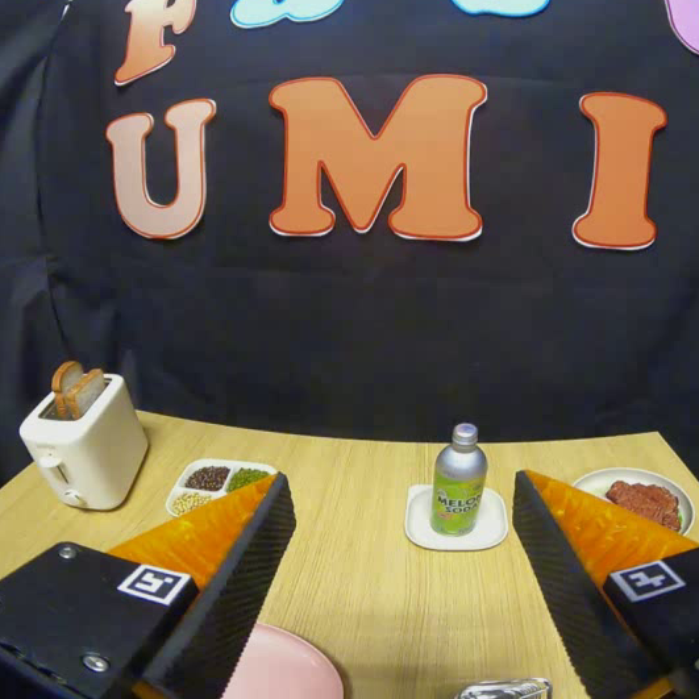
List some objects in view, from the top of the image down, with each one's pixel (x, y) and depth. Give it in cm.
orange letter: [425, 136]; 60.7 cm
orange letter: [127, 136]; 64.9 cm
orange letter: [615, 216]; 62.7 cm
white toaster: [91, 461]; 40.9 cm
green bottle: [461, 467]; 42.4 cm
red meat: [657, 504]; 43.9 cm
white divided dish: [491, 525]; 47.8 cm

